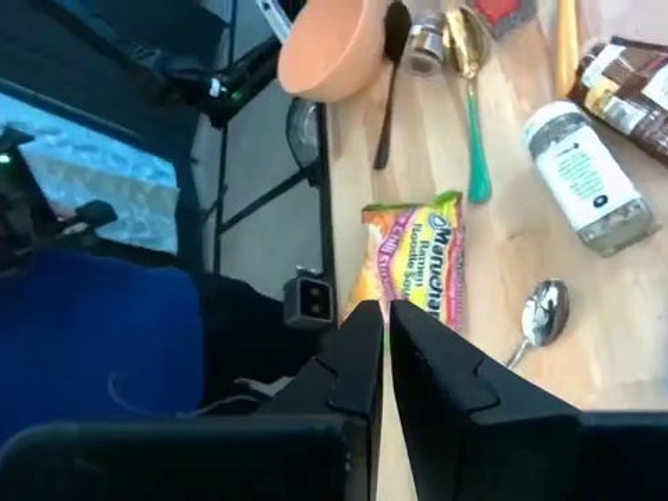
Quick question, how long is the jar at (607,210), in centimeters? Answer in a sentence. The estimated length of the jar at (607,210) is 11.3 cm.
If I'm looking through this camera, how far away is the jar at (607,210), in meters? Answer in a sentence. From where the picture was taken, the jar at (607,210) is about 0.281 m away.
